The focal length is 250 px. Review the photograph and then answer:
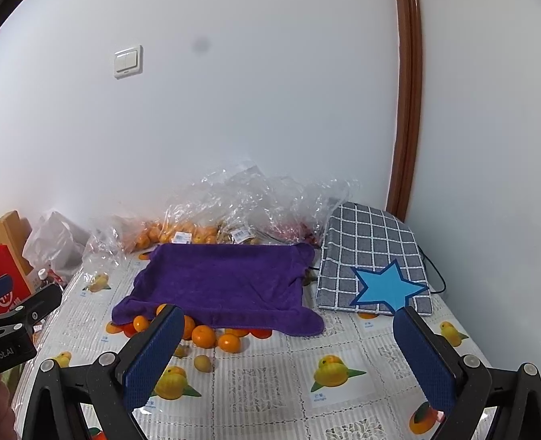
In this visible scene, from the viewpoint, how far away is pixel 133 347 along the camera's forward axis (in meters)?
0.07

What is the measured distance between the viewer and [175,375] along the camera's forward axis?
0.30 m

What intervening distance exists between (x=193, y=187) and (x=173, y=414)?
54.7 centimetres

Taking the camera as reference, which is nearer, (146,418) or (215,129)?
(146,418)

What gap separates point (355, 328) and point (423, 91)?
65.8 centimetres

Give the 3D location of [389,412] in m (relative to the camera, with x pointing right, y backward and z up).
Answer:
(0.160, -0.233, -0.264)

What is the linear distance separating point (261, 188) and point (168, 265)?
0.30m

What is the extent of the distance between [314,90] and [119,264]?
689mm

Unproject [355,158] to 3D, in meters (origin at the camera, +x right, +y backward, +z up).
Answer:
(0.253, -0.695, 0.187)

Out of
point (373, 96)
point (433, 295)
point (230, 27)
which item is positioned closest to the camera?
point (433, 295)

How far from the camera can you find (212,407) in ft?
0.86

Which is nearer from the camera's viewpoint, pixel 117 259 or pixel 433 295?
pixel 433 295

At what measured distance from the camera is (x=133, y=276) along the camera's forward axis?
520 mm

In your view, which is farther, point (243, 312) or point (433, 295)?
point (433, 295)

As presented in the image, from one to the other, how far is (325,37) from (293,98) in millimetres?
207

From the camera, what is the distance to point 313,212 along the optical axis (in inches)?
22.08

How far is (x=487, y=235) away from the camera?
381 millimetres

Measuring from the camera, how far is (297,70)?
0.57 metres

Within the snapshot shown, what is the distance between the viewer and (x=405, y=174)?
2.210 feet

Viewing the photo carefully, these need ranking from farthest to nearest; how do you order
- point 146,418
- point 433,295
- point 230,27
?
point 230,27, point 433,295, point 146,418

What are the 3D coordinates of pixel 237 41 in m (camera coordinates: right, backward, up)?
(-0.096, -0.524, 0.470)

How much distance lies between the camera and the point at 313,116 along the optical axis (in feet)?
2.08

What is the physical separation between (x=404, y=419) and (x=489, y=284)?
0.36m
